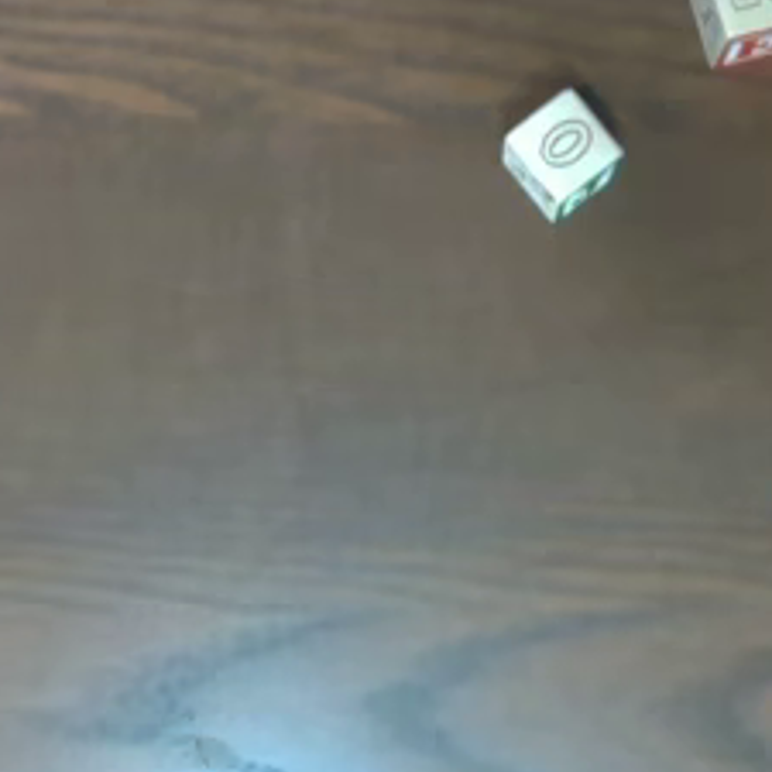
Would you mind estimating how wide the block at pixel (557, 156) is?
Around 35 mm, I'd say.

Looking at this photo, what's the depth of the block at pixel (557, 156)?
Looks like 386 mm.

